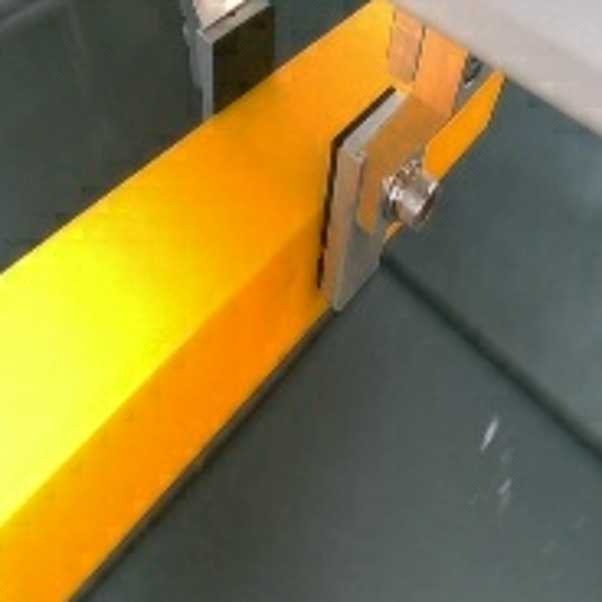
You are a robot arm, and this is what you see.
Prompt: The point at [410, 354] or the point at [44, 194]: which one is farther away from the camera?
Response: The point at [410, 354]

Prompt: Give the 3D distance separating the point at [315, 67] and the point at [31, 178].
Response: ~16.7 cm

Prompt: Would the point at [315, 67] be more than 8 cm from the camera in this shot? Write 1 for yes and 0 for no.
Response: 1

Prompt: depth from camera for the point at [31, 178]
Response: ~25.3 cm

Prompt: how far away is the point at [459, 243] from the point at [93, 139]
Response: ~25.3 cm

